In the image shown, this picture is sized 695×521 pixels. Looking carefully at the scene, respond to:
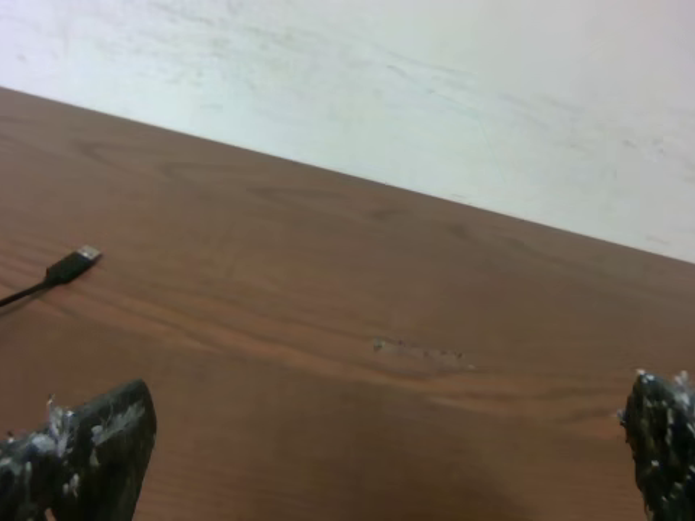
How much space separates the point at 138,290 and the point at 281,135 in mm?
294

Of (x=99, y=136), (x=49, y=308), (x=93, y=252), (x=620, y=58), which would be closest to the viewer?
(x=49, y=308)

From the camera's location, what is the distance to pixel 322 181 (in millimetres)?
564

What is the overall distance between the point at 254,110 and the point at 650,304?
0.498 m

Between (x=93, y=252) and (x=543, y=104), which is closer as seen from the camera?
(x=93, y=252)

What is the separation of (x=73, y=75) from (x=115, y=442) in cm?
62.6

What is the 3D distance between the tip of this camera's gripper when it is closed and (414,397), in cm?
23.1

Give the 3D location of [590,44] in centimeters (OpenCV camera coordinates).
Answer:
(26.0, -23.2, 48.2)

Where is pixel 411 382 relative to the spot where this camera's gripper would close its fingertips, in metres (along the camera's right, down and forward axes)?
(0.039, 0.051, 0.231)

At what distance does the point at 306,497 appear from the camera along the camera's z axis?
24.6cm

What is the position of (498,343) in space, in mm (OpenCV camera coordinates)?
(125, 68, 378)

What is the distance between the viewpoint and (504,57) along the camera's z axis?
1.637ft

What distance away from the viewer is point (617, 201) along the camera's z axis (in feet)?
1.847

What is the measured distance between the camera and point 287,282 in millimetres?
392

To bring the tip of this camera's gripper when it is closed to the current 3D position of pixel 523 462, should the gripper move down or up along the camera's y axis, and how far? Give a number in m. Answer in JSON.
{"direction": "down", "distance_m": 0.092}

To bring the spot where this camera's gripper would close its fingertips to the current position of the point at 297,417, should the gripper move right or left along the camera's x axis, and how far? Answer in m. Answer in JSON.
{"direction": "left", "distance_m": 0.036}

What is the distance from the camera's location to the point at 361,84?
1.756ft

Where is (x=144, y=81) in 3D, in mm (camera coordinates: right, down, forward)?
(-240, -212, 571)

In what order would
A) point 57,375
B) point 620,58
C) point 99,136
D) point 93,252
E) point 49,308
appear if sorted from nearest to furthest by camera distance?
point 57,375
point 49,308
point 93,252
point 620,58
point 99,136

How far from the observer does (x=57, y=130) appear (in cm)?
53.8

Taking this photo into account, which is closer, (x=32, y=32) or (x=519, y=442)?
(x=519, y=442)

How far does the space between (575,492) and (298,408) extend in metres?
0.175

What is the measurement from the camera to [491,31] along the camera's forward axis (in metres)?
0.488

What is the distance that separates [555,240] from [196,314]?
0.426m

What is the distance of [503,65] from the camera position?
19.82 inches

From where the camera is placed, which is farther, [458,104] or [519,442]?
[458,104]

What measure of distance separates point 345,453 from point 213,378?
9.5cm
